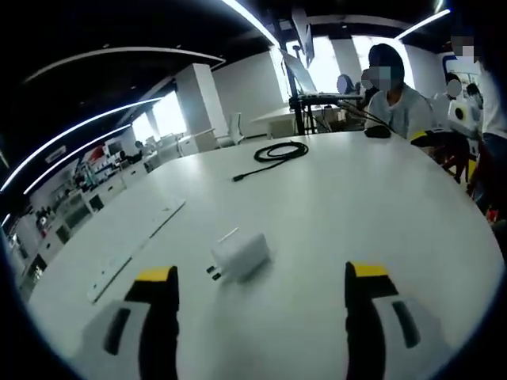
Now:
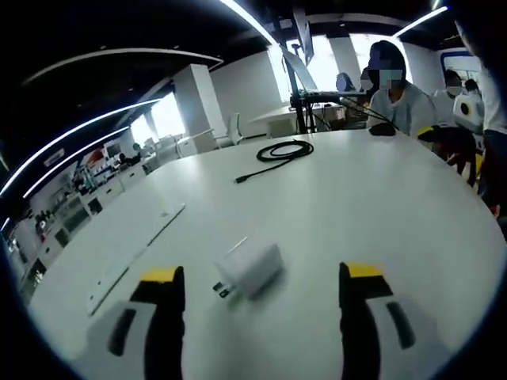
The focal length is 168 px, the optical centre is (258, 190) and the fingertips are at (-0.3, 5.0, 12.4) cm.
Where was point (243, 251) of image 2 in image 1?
[234, 239]
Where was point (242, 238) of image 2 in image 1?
[233, 229]
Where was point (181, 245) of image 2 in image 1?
[181, 237]
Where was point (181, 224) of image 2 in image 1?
[181, 218]
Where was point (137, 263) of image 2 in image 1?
[139, 254]
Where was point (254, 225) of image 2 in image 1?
[248, 219]
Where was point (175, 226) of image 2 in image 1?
[176, 220]
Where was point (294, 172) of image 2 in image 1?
[289, 171]
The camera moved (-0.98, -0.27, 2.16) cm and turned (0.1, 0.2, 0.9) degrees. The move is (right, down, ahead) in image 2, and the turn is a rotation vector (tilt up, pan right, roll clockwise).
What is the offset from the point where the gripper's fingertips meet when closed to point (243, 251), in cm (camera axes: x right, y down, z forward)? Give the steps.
Match in image 1: (234, 239)
Lens distortion: small
With the camera's turn undone = (234, 239) rotated by (-0.1, -0.2, -0.9) degrees = (234, 240)
Disparity in y = 240 − 251 = -11 px
Pixels from centre = 240 − 190 = 50 px
Depth = (focal length × move down − pixels from centre × move ahead) ÷ disparity = (168 × (-0.27) − 50 × 2.16) ÷ (-11) = (-45.36 − 108) ÷ (-11) = -153.36 ÷ (-11) = 13.9 cm
Right of the camera ≈ -1.3 cm
Down from the camera ≈ 5.3 cm
From the fingertips = (right, down, depth) − fingertips = (-1.3, 5.3, 13.9) − (-0.3, 5.0, 12.4) = (-1.0, 0.3, 1.5) cm
Would the fingertips close on that exact spot? maybe
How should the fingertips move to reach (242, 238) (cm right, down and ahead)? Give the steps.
Match in image 1: (233, 229)
Lens distortion: small
With the camera's turn undone = (233, 229) rotated by (-0.1, -0.2, -0.9) degrees = (233, 230)
Disparity in x = 233 − 242 = -9 px, too small to triangulate
Depth by eye ≈ 20.0 cm
Right of the camera ≈ -2.0 cm
Down from the camera ≈ 6.0 cm
From the fingertips = (right, down, depth) − fingertips = (-2.0, 6.0, 20.0) − (-0.3, 5.0, 12.4) = (-1.7, 1.0, 7.6) cm
Would the fingertips close on that exact spot? no
